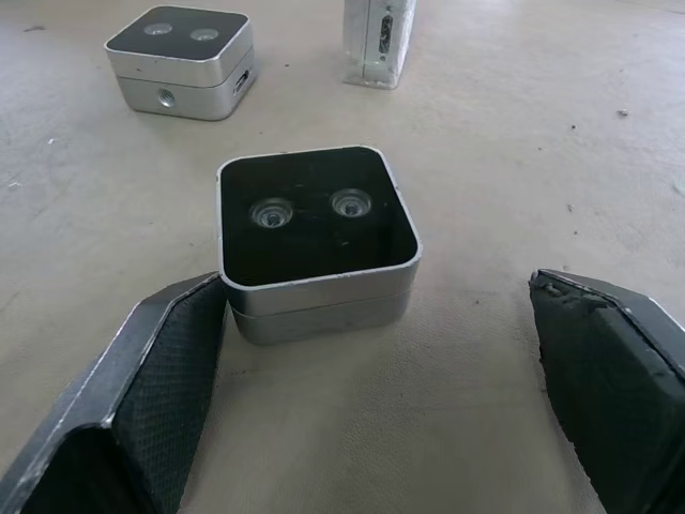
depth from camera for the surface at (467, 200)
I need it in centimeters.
about 13.2 centimeters
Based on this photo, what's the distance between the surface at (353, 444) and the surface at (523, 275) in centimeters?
about 6.3 centimeters
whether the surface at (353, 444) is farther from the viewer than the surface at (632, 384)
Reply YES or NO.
YES
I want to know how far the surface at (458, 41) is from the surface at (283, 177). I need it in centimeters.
about 15.9 centimeters
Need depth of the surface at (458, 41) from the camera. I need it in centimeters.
about 21.4 centimeters
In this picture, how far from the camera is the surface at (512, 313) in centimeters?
about 10.6 centimeters
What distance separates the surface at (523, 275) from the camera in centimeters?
about 11.3 centimeters
